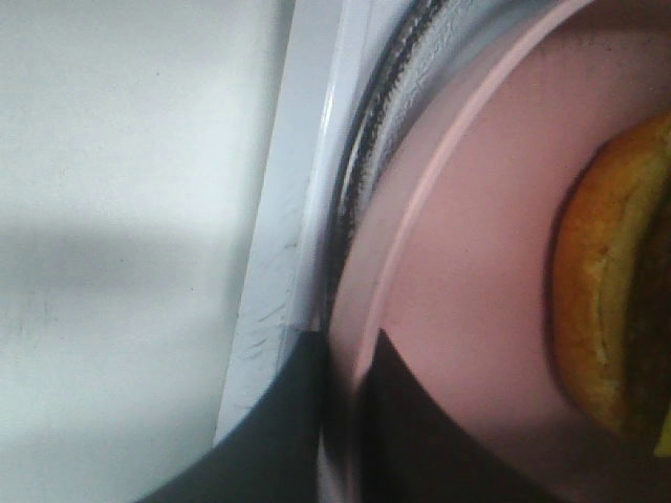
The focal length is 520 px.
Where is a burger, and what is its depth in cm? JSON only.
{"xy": [619, 293], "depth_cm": 14.9}
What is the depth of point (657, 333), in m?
0.14
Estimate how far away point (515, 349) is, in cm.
16.3
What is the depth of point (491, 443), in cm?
16.2
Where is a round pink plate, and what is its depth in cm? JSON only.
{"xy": [472, 261], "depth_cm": 15.1}
